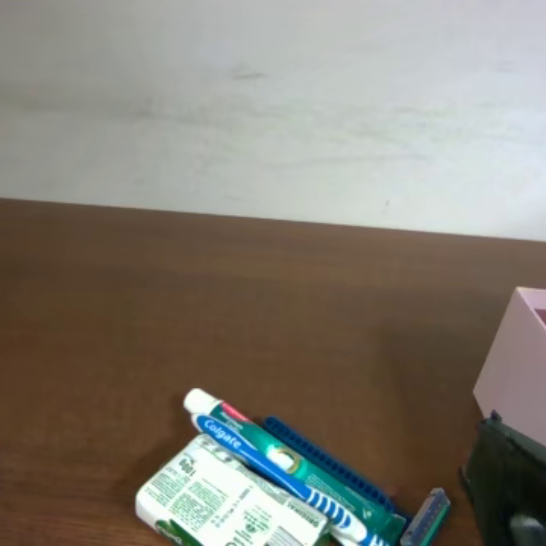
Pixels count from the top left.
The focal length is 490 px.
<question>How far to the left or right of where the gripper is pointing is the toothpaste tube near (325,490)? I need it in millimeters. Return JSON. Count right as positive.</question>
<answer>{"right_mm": 50}</answer>
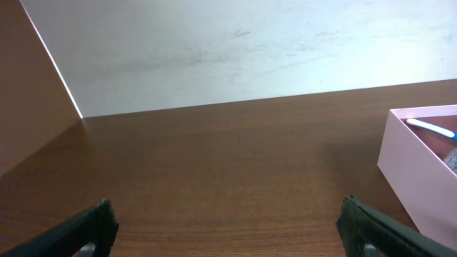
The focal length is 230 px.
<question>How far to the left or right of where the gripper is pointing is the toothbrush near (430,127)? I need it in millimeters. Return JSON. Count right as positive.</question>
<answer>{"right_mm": 251}</answer>
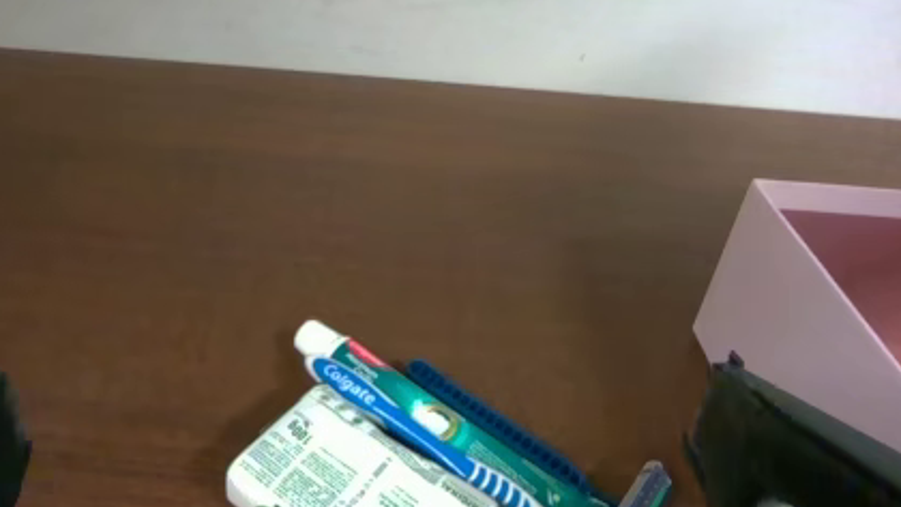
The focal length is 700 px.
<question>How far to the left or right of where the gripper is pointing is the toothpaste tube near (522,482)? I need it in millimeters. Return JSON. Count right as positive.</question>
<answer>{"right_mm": 60}</answer>
